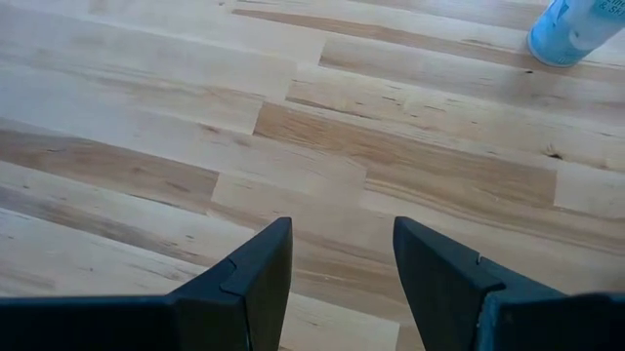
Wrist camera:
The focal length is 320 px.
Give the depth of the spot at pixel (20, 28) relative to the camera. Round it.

37 centimetres

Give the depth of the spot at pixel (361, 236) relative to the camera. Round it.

29 centimetres

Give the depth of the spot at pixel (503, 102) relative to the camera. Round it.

31 centimetres

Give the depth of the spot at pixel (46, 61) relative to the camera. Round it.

35 centimetres

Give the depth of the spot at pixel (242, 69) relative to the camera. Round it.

34 centimetres

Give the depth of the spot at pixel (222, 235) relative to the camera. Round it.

29 centimetres

